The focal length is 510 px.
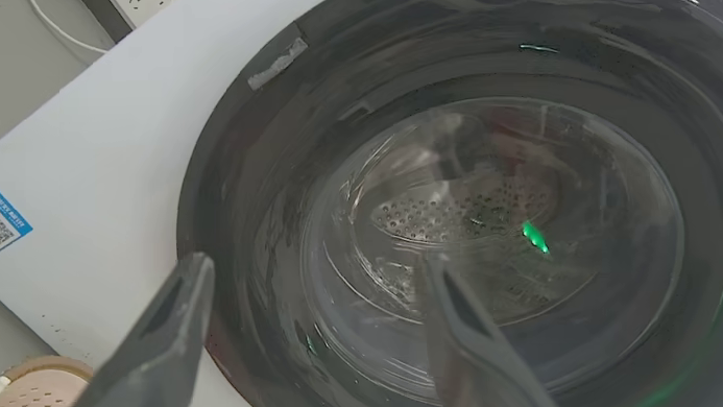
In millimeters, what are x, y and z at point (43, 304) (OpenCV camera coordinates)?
(-350, 110, 529)

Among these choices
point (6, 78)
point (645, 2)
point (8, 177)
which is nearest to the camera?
point (645, 2)

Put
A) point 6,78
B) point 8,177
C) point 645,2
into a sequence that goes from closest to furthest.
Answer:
1. point 645,2
2. point 8,177
3. point 6,78

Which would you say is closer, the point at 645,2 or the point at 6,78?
the point at 645,2

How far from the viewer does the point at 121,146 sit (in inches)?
16.78

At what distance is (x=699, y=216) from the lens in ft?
1.29

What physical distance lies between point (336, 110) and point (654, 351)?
34.3 centimetres

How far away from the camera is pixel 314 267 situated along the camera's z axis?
1.544 feet

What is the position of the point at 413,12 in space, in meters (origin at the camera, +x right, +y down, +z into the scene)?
(0.032, -0.121, 0.335)

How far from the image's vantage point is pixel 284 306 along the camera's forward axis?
1.528 ft

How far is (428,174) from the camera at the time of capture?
456 millimetres

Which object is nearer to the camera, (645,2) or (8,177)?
(645,2)

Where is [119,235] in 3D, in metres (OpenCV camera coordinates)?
(-0.231, 0.030, 0.470)

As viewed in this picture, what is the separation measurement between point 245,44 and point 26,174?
25.3 centimetres

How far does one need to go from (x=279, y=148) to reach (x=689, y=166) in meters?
0.29

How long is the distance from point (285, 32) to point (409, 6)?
0.269ft

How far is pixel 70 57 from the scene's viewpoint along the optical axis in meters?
0.90

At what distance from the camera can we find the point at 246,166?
1.286 feet

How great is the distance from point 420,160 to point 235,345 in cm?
24.2

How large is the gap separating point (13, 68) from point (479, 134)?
0.74m

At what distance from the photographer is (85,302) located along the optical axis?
51.9 cm

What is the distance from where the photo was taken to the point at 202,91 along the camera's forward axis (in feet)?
1.29
